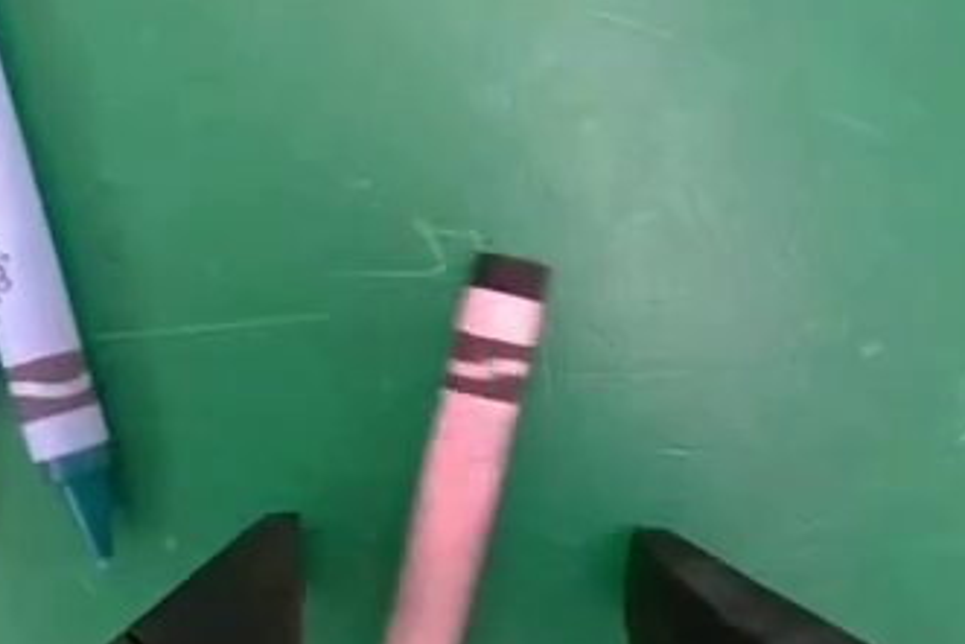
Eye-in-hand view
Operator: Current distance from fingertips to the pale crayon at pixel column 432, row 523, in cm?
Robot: 0.8
